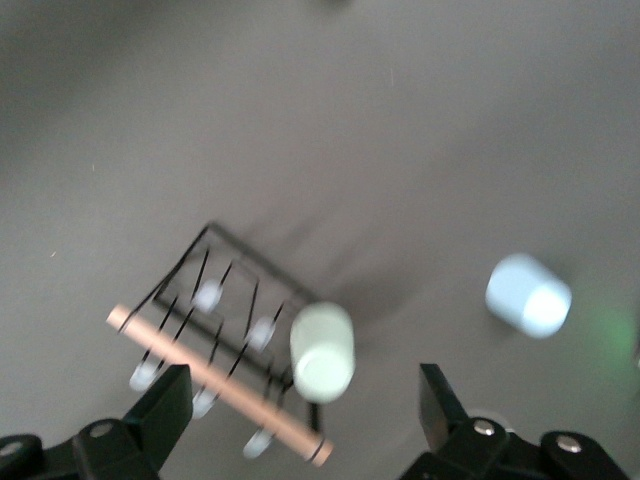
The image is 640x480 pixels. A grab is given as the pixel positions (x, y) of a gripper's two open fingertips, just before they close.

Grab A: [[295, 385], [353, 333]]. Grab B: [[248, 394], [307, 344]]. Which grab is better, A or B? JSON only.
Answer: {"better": "A", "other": "finger_hits_object"}

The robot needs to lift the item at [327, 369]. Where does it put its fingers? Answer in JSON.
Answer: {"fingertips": [[284, 363], [362, 352]]}

